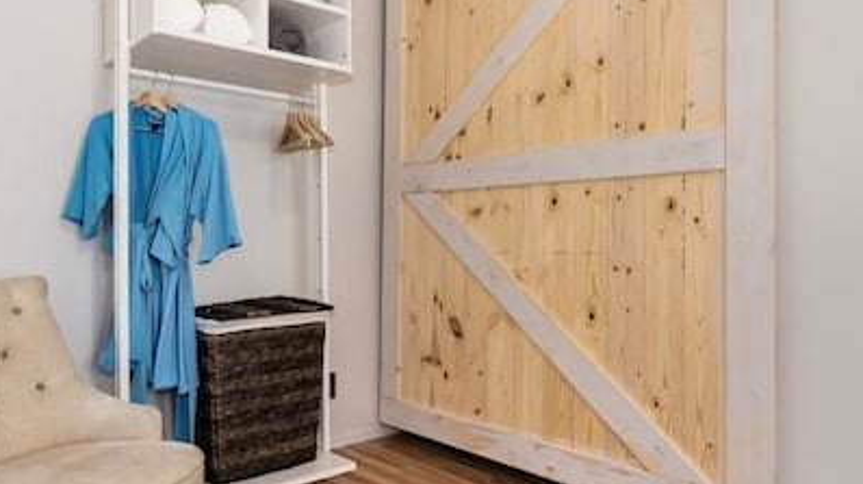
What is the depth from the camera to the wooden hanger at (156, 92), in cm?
233.1
